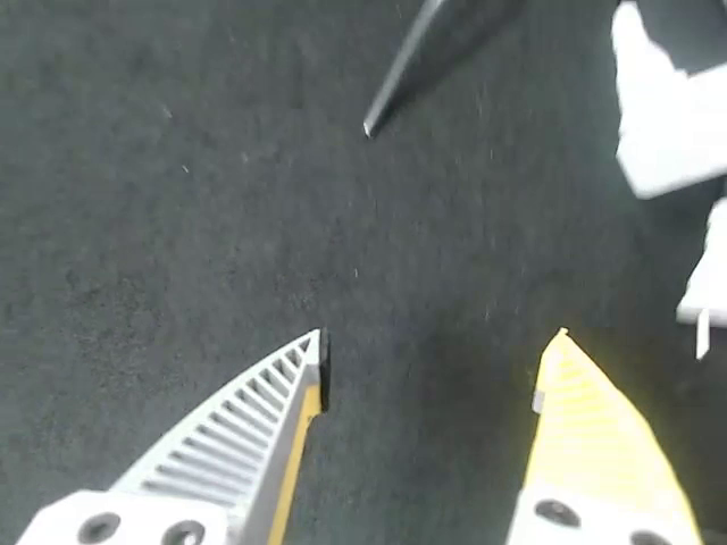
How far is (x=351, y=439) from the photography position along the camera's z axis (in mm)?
171

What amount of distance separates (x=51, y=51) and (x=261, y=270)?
0.415 feet

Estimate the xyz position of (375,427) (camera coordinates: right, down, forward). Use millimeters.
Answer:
(8, 53, 171)

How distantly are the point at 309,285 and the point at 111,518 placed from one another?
0.114m

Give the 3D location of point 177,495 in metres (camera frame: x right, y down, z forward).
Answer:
(-0.026, 0.035, 0.079)

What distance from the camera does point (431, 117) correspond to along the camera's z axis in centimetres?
18.9

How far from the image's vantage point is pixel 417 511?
165mm

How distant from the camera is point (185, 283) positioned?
0.607 ft

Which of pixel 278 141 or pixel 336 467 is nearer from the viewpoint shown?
pixel 336 467

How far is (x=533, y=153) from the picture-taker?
0.603 ft

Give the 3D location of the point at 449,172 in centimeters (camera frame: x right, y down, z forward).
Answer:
(3.5, -3.4, 18.5)

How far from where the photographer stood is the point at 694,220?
6.91 inches

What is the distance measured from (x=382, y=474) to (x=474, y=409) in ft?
0.120

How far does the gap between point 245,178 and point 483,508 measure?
5.42 inches

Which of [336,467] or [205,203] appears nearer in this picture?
[336,467]

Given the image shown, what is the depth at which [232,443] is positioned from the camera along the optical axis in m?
0.090

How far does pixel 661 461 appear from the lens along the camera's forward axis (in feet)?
0.273

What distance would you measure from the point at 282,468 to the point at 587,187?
0.470ft

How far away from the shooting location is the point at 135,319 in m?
0.184

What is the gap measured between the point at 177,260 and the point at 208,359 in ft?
0.123
